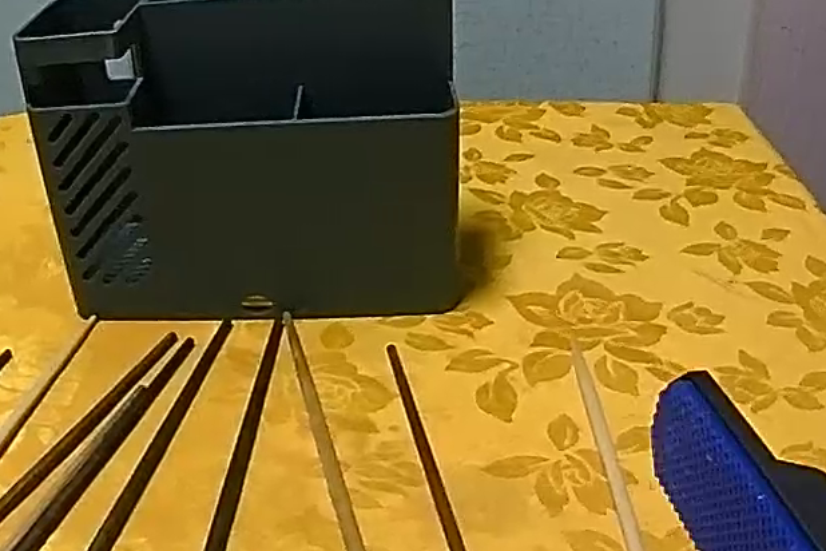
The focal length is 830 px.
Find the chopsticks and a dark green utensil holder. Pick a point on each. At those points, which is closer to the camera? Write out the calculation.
Chopsticks: at (217, 528), depth: about 30.2 cm
Dark green utensil holder: at (277, 181), depth: about 39.1 cm
Compare the depths: 30.2 < 39.1
Closer to the camera: chopsticks
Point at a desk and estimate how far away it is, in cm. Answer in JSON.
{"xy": [664, 207], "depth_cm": 49.8}
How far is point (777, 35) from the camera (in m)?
0.790
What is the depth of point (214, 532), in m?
0.300
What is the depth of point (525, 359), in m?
0.385
